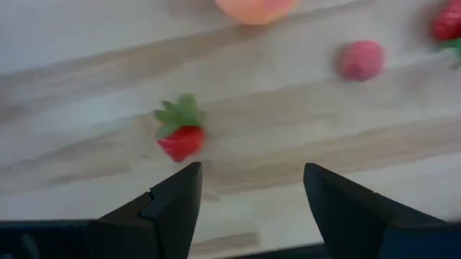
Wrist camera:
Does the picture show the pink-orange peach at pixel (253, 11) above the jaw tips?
yes
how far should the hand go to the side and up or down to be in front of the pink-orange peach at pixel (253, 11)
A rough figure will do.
right: 2 millimeters, up: 75 millimeters
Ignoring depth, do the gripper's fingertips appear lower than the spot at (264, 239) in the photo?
no
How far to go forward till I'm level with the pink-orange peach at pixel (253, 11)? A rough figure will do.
56 millimeters
